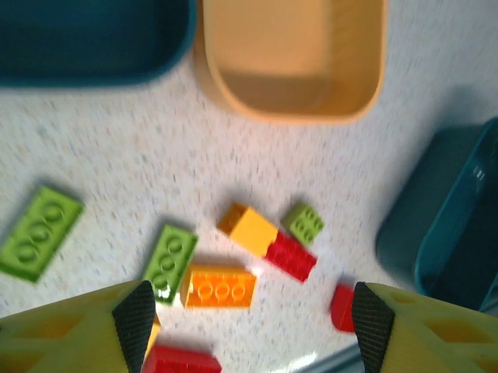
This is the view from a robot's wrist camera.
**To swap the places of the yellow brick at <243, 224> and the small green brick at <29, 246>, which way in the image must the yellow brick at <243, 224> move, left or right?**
left

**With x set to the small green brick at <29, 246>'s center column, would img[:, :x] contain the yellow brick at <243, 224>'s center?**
no

